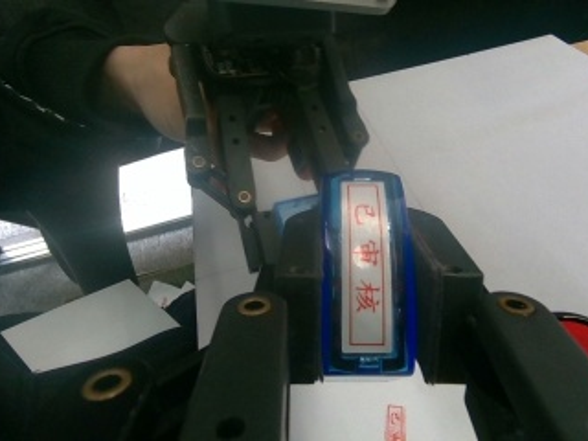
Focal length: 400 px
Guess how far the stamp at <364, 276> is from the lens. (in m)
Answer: 0.080 metres
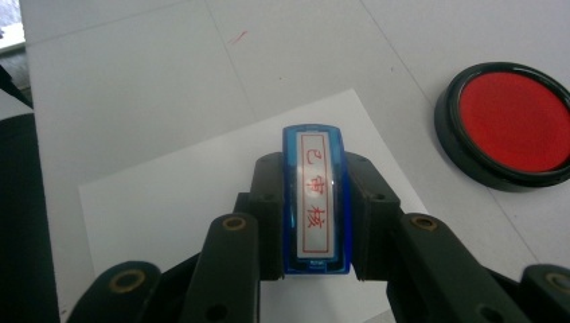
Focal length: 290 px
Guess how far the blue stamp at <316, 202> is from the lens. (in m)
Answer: 0.080 metres
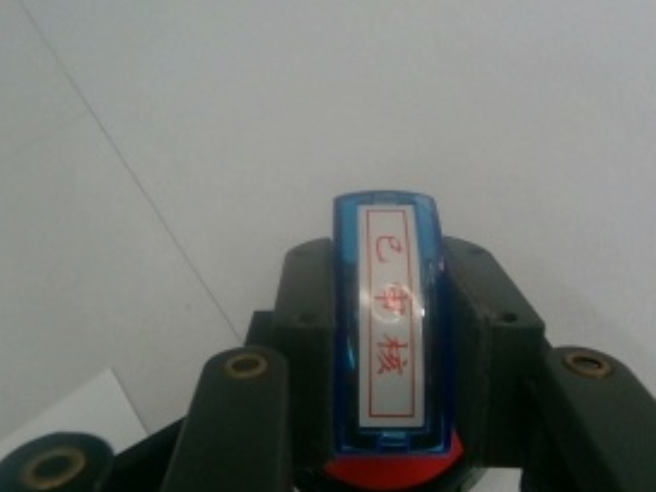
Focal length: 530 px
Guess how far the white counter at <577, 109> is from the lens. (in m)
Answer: 0.188 metres
